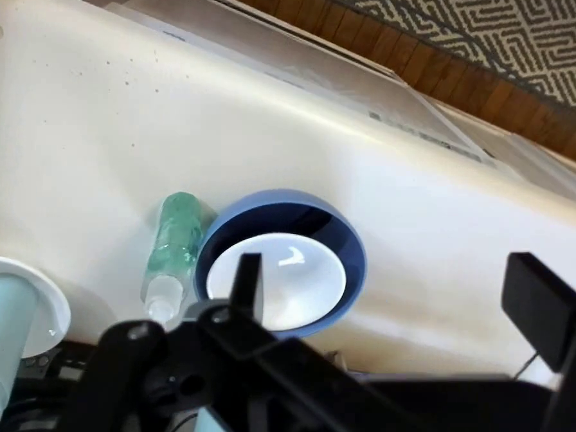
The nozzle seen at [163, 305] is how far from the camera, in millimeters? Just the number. 375
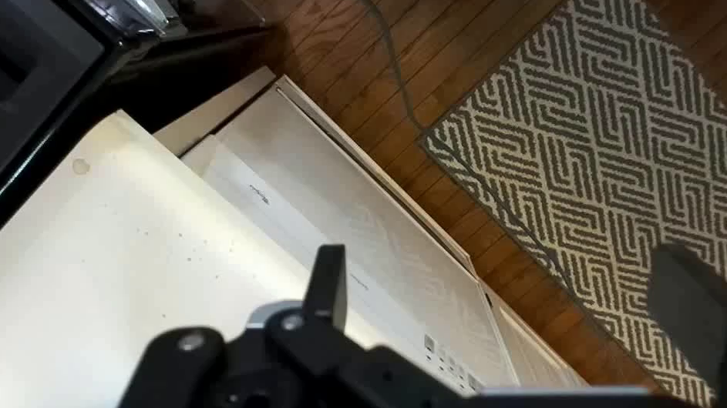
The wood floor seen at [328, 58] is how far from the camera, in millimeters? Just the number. 1313
